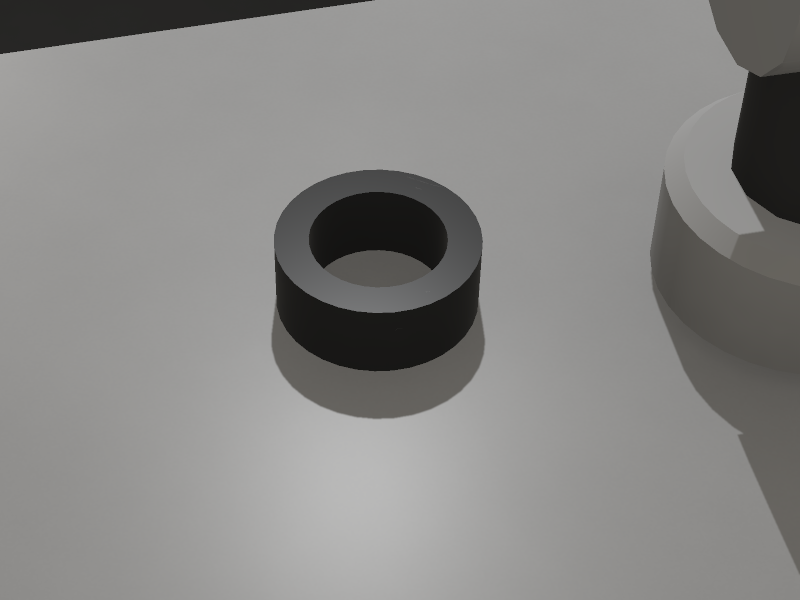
pixel (593, 577) camera range: 361 millimeters
camera range to pixel (445, 351): 404 millimeters
pixel (682, 149) distance from viewpoint: 404 millimeters
camera depth of pixel (67, 543): 364 millimeters
pixel (676, 275) z distance from camera: 403 millimeters
pixel (686, 80) depth (from camera): 478 millimeters
